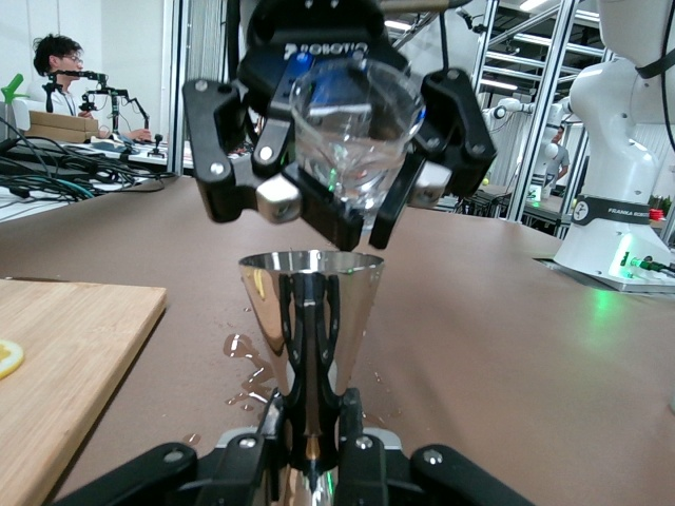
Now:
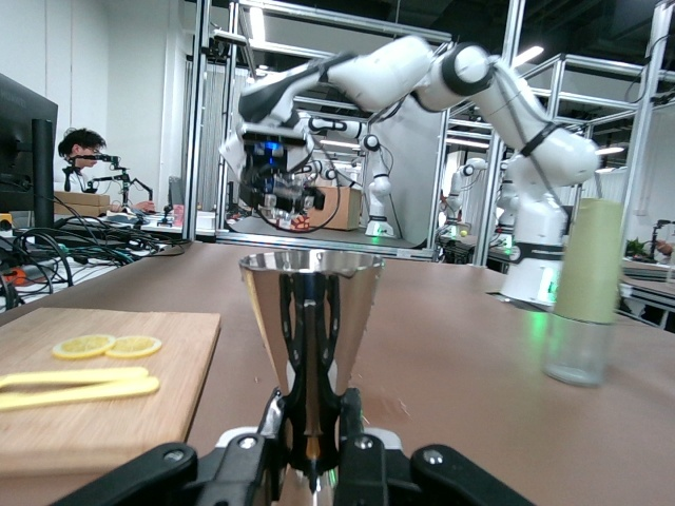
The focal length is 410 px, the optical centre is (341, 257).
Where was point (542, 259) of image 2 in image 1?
[620, 222]
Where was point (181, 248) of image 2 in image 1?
[162, 183]
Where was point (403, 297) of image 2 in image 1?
[432, 262]
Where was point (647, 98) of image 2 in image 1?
out of view
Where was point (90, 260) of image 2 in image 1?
[32, 193]
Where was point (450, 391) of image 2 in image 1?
[544, 467]
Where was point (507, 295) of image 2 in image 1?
[563, 264]
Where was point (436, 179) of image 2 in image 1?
hidden
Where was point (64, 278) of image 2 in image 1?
out of view
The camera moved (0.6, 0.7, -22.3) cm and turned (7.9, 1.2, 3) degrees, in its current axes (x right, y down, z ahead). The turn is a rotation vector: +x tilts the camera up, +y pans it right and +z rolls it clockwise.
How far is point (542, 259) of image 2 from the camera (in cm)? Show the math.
Same point in image 1: (620, 222)
Lens distortion: small
With the camera's turn undone = (620, 222) rotated by (-7.9, -1.2, -3) degrees = (606, 265)
Shift in x = 606 − 542 = 64 px
Pixels from centre = 606 − 341 = 265 px
Depth = (focal length × move right − pixels from centre × move ahead) ÷ shift = (410 × 0.6 − 265 × (-22.3)) ÷ 64 = (246 − (-5909.5)) ÷ 64 = 6155.5 ÷ 64 = 96.2 cm
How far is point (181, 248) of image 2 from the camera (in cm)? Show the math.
Same point in image 1: (162, 183)
Lens distortion: small
With the camera's turn undone = (162, 183) rotated by (-7.9, -1.2, -3) degrees = (152, 249)
Shift in x = 152 − 181 = -29 px
Pixels from centre = 152 − 341 = -189 px
Depth = (focal length × move right − pixels from centre × move ahead) ÷ shift = (410 × 0.6 − (-189) × (-22.3)) ÷ (-29) = (246 − 4214.7) ÷ (-29) = -3968.7 ÷ (-29) = 136.9 cm
